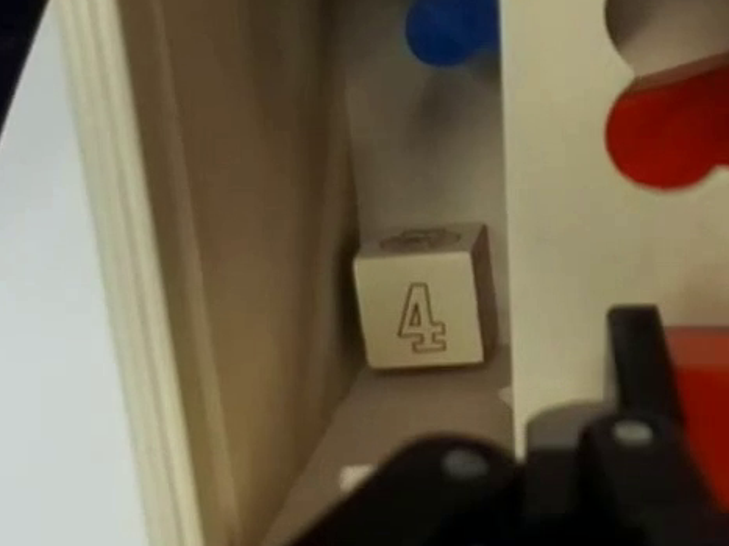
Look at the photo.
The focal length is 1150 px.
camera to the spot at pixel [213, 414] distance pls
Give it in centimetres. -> 20.5 cm
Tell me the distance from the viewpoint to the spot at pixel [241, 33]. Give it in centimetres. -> 23.0 cm
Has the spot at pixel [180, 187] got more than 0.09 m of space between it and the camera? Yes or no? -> yes
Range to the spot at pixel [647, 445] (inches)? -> 4.8 in
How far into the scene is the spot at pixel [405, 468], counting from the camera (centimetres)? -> 11.9 cm
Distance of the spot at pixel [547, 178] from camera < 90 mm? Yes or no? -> no
